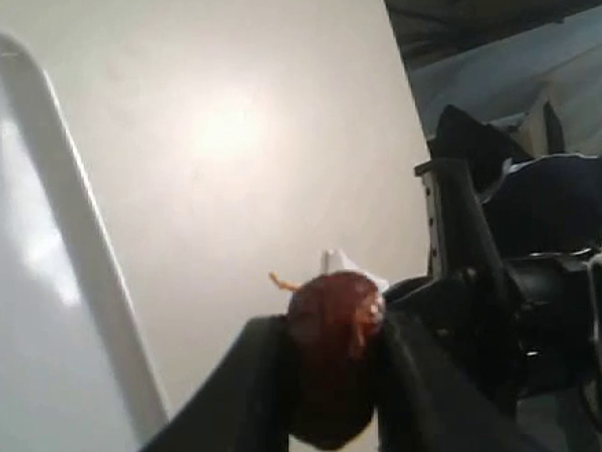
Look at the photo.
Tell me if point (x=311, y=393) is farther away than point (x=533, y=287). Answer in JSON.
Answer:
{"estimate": false}
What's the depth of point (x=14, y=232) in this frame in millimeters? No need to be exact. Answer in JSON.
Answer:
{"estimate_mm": 323}
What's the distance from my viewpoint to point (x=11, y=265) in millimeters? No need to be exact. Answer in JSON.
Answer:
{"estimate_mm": 319}
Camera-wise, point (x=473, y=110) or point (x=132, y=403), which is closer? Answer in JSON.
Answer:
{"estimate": "point (x=132, y=403)"}
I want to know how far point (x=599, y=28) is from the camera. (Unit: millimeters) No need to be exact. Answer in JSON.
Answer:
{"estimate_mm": 1973}
